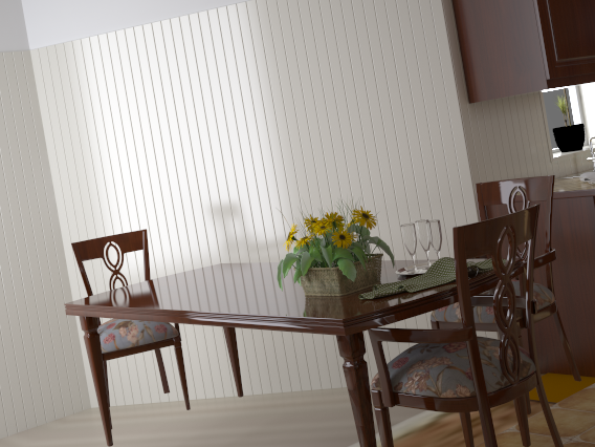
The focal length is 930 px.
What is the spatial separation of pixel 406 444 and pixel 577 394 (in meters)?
0.78

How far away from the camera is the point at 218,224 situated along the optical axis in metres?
4.71

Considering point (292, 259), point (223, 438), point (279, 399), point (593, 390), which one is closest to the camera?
point (292, 259)

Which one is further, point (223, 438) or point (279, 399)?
point (279, 399)

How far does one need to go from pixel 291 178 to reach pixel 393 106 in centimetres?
62

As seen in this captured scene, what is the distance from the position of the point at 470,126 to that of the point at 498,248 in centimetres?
208

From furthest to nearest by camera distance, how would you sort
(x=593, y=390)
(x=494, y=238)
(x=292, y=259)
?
1. (x=593, y=390)
2. (x=292, y=259)
3. (x=494, y=238)

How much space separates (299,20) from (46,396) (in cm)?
235

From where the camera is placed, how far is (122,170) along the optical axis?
4.83 m

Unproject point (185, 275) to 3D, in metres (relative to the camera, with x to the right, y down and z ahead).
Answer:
(-0.45, 0.21, 3.76)

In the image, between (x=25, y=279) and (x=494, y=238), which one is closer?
(x=494, y=238)

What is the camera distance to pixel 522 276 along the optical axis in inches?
122

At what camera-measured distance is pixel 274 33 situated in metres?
4.48

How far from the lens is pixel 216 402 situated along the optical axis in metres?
4.74

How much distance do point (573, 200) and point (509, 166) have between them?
567 millimetres

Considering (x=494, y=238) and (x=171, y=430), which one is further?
(x=171, y=430)

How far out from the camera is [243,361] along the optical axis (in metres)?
4.76

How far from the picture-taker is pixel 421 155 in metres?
4.35

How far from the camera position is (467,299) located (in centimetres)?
230

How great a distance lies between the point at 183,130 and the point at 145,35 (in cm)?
53

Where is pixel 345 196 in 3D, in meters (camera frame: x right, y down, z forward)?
(0.23, -0.13, 4.48)

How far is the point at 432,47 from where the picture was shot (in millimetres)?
4265

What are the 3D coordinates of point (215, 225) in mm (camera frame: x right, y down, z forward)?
(-418, 6, 4712)
